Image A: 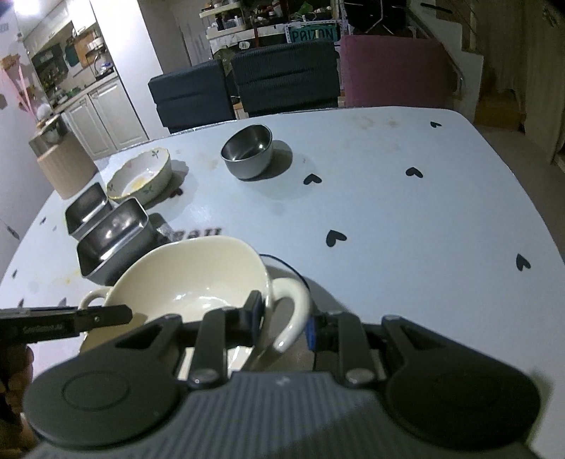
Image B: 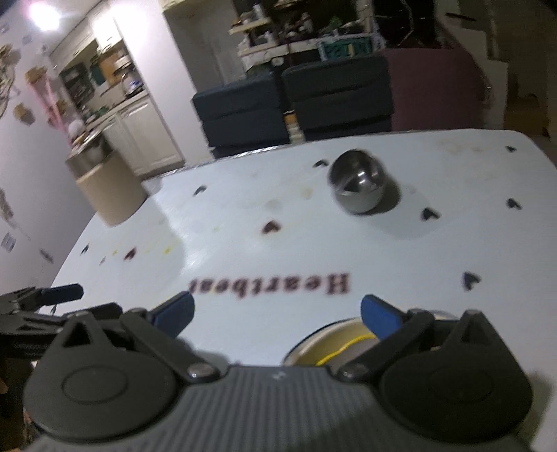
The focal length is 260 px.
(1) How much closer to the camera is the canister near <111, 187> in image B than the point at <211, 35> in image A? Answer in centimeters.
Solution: 99.4 cm
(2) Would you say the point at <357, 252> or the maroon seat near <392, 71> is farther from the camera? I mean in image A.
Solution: the maroon seat near <392, 71>
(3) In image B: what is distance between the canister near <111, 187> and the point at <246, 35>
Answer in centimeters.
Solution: ~168.0 cm
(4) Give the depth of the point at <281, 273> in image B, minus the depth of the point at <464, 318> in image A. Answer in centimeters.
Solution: 10.4 cm
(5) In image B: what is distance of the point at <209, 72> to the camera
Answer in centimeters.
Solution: ~181.5 cm
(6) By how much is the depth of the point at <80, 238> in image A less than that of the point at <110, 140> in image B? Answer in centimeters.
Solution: 176.8 cm
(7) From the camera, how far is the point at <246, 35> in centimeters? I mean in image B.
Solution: ~146.1 cm
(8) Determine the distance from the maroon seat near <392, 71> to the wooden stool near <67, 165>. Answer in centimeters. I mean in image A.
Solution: ~175.1 cm
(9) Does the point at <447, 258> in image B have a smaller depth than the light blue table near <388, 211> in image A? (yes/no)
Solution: yes
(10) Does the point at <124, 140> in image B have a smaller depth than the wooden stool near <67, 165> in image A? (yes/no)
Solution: no
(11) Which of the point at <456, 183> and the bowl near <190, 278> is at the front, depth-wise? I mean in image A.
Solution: the bowl near <190, 278>
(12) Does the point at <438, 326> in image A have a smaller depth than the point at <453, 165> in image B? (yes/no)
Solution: yes
